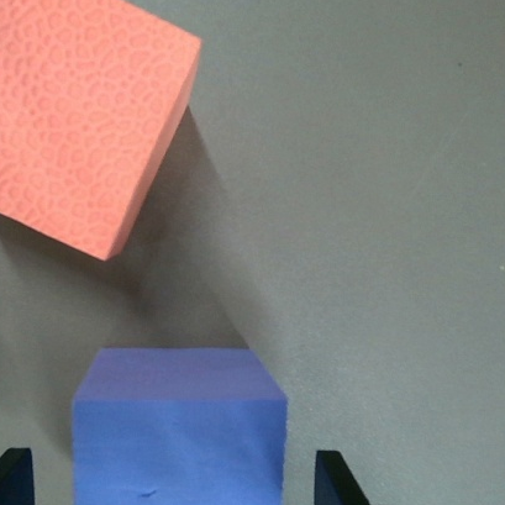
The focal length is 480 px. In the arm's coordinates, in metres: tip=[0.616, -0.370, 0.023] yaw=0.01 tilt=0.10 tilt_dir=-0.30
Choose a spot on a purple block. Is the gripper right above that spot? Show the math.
Purple block: at (177, 471)
Spot straight below the gripper: (173, 477)
Gap right in the picture ≈ 0.000 m
Gap up in the picture ≈ 0.017 m
Picture right, in the arm's axes = (cos(yaw), sin(yaw)) = (cos(0.01), sin(0.01)) = (1.000, 0.010)
Picture up, in the arm's axes = (-sin(yaw), cos(yaw)) = (-0.010, 1.000)
Move = gap right × picture right + gap up × picture up = 0.000 × (1.000, 0.010) + 0.017 × (-0.010, 1.000) = (0.000, 0.017) m
Target = tip + move = (0.616, -0.370) + (0.000, 0.017) = (0.616, -0.353) m
Length of the move = √(0.000² + 0.017²) = 0.017 m
Lined up (within 0.02 m)? 0.017 < 0.02, so yes
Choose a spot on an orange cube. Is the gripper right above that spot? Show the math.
Orange cube: at (40, 116)
Spot straight below the gripper: (173, 477)
Gap right in the picture ≈ -0.031 m
Gap up in the picture ≈ 0.111 m
Picture right, in the arm's axes = (cos(yaw), sin(yaw)) = (cos(0.01), sin(0.01)) = (1.000, 0.010)
Picture up, in the arm's axes = (-sin(yaw), cos(yaw)) = (-0.010, 1.000)
Move = gap right × picture right + gap up × picture up = -0.031 × (1.000, 0.010) + 0.111 × (-0.010, 1.000) = (-0.032, 0.111) m
Target = tip + move = (0.616, -0.370) + (-0.032, 0.111) = (0.584, -0.259) m
Length of the move = √((-0.032)² + 0.111²) = 0.116 m
Lined up (within 0.02 m)? 0.116 ≥ 0.02, so no
